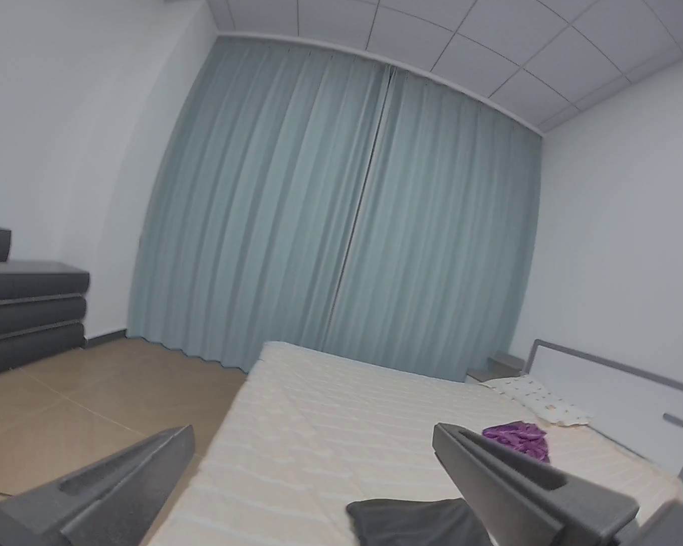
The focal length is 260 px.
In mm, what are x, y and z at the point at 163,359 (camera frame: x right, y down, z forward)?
(-1332, 630, 1620)

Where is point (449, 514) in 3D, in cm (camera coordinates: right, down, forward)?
(25.5, 51.1, 40.6)

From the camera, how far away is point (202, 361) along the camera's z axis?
1832 millimetres

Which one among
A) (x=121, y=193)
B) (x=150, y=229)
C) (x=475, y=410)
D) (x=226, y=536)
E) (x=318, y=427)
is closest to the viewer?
(x=226, y=536)

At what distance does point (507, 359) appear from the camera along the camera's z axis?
80.12 inches

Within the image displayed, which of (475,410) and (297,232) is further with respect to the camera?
(297,232)

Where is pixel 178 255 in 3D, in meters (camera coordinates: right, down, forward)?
(-1.269, -0.161, 1.809)

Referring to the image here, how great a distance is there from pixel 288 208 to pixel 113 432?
1.76m

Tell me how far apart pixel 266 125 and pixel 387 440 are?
2.21 meters

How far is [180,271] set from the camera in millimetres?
1811

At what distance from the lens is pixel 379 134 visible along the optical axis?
2012mm

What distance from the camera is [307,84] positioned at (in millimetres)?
1956

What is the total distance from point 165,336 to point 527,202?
3.44 m

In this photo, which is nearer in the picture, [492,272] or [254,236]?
[254,236]

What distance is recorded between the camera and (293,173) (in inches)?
75.93

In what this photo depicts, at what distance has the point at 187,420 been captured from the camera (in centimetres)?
104.5

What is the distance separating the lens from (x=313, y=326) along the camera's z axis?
1.93m

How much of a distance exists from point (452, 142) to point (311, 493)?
2.54 meters

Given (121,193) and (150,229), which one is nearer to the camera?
(121,193)

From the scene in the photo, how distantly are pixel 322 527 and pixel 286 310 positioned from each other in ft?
5.37

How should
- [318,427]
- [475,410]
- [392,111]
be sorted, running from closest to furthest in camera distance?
[318,427], [475,410], [392,111]

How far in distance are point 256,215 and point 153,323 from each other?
123.0 cm

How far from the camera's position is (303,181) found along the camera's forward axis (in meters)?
1.94
